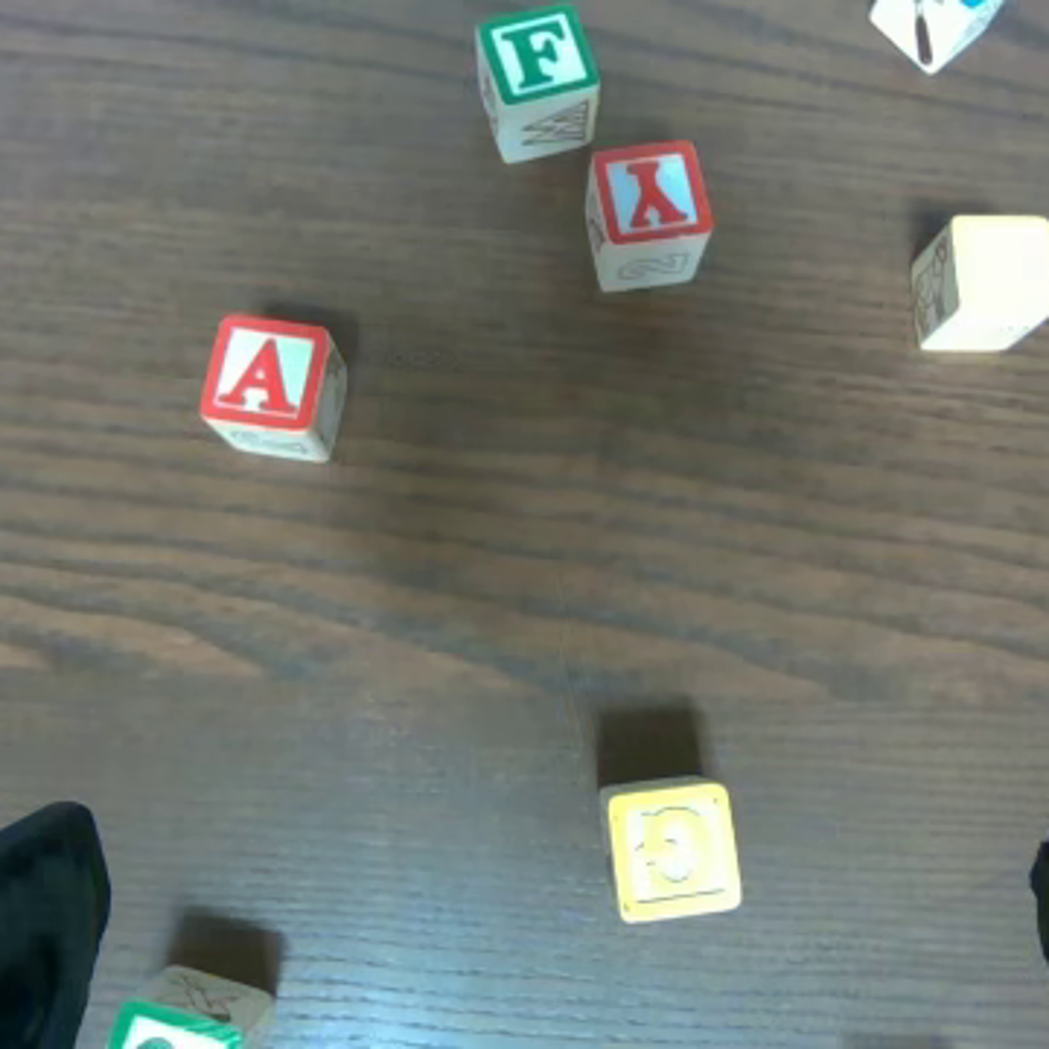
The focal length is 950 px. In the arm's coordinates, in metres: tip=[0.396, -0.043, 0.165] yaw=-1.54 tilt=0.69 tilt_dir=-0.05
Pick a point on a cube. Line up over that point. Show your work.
Cube: pixel (272, 386)
Spot straight below the gripper: (515, 790)
Offset right in the picture ≈ -0.068 m
Offset up in the picture ≈ 0.103 m
Picture right, in the arm's axes = (cos(yaw), sin(yaw)) = (cos(-1.54), sin(-1.54)) = (0.031, -1.000)
Picture up, in the arm's axes = (-sin(yaw), cos(yaw)) = (1.000, 0.031)
Move = offset right × picture right + offset up × picture up = -0.068 × (0.031, -1.000) + 0.103 × (1.000, 0.031) = (0.101, 0.071) m
Target = tip + move = (0.396, -0.043) + (0.101, 0.071) = (0.497, 0.028) m
Distance to move = √(0.101² + 0.071²) = 0.123 m
Lined up to begin with (within 0.02 m)? 0.123 ≥ 0.02, so no
